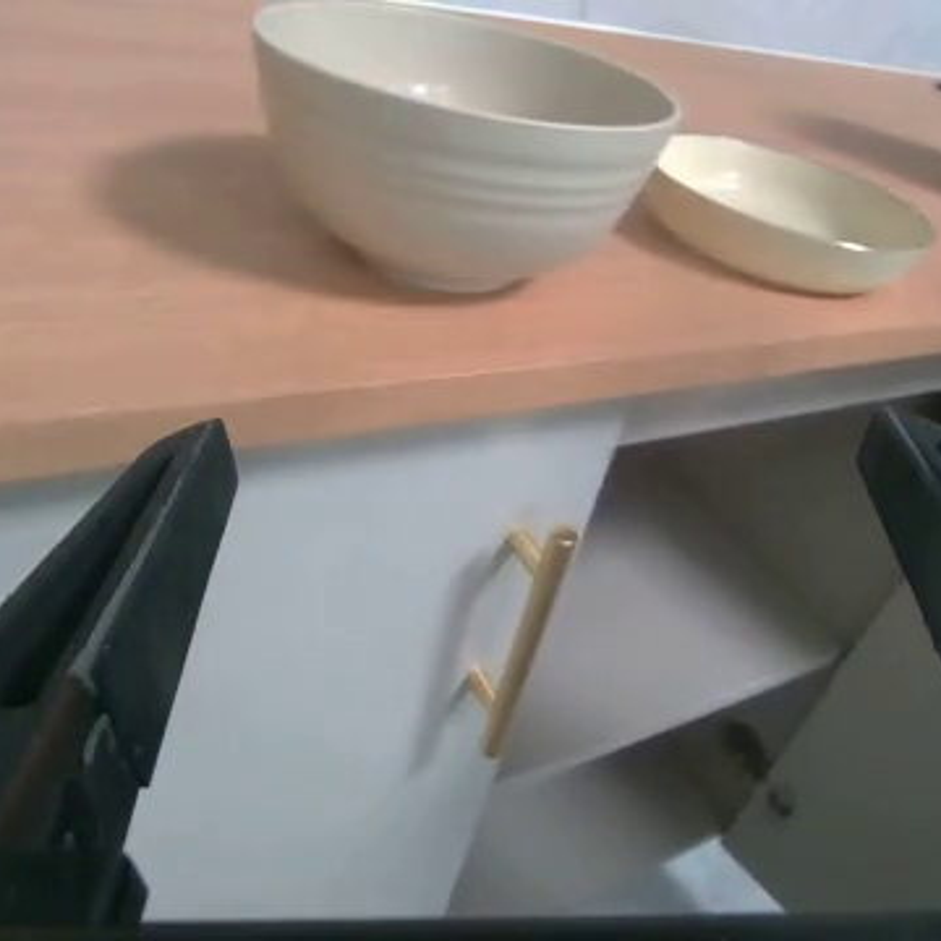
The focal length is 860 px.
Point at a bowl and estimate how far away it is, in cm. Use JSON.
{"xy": [471, 139], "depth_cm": 23.7}
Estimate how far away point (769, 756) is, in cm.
82.8
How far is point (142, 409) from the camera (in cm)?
21.9
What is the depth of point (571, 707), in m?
0.636
